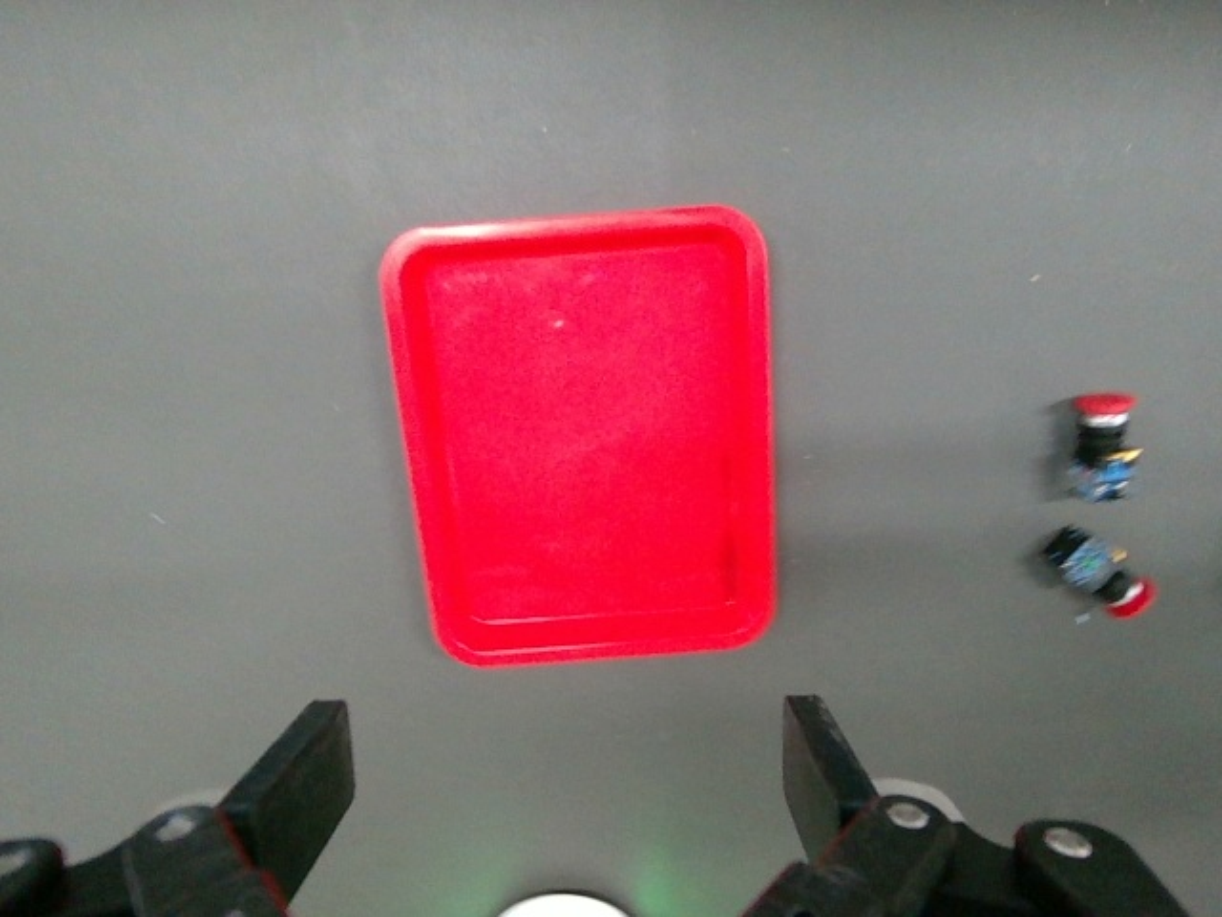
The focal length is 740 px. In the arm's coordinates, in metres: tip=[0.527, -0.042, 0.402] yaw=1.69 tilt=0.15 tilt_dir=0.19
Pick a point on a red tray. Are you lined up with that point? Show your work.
Red tray: at (571, 438)
Spot straight below the gripper: (597, 420)
Error right in the picture ≈ -0.020 m
Error up in the picture ≈ -0.014 m
Picture right, in the arm's axes = (cos(yaw), sin(yaw)) = (cos(1.69), sin(1.69)) = (-0.119, 0.993)
Picture up, in the arm's axes = (-sin(yaw), cos(yaw)) = (-0.993, -0.119)
Move = error right × picture right + error up × picture up = -0.020 × (-0.119, 0.993) + (-0.014) × (-0.993, -0.119) = (0.016, -0.018) m
Goal = tip + move = (0.527, -0.042) + (0.016, -0.018) = (0.543, -0.060) m
Distance to move = √(0.016² + (-0.018)²) = 0.024 m
Lined up (within 0.02 m)? 0.024 ≥ 0.02, so no
